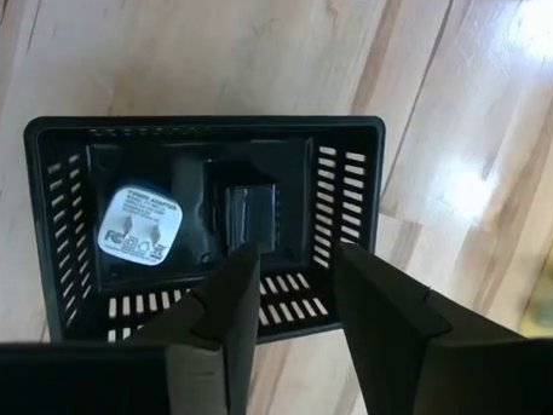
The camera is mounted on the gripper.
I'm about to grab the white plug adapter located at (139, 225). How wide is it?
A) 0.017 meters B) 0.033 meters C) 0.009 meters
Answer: B
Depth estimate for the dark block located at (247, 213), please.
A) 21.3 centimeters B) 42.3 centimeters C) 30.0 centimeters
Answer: A
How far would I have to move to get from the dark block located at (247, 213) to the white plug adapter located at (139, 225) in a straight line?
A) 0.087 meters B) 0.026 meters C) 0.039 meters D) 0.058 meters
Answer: D
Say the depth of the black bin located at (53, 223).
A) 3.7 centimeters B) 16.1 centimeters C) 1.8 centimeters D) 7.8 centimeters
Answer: B
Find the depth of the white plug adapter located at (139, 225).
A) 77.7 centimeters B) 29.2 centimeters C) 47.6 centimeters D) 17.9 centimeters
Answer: D
